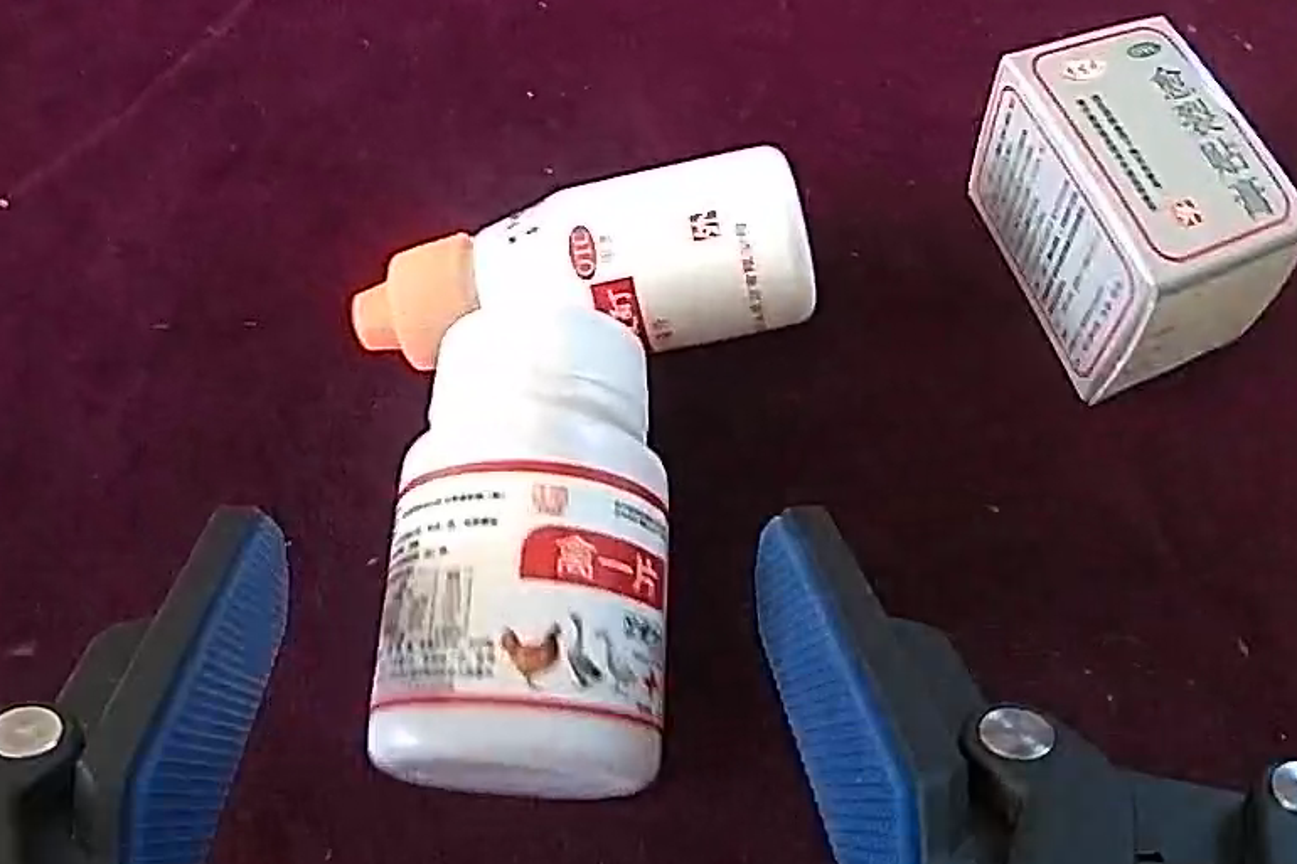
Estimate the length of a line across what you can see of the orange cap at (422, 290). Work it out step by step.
Actual span: about 2.3 cm
Edges: (382, 349), (462, 233)
Span in the image = sqrt((462 - 382)^2 + (349 - 233)^2) = 141 px
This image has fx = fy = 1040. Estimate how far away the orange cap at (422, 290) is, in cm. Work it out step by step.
Depth = focal length * actual span / span in the image = 1040 * 2.3 / 141 = 17.0 cm
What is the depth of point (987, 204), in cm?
16.3
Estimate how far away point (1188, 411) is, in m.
0.139
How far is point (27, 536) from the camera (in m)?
0.165
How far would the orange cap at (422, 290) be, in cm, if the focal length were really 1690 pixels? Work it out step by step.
Depth = focal length * actual span / span in the image = 1690 * 2.3 / 141 = 27.6 cm
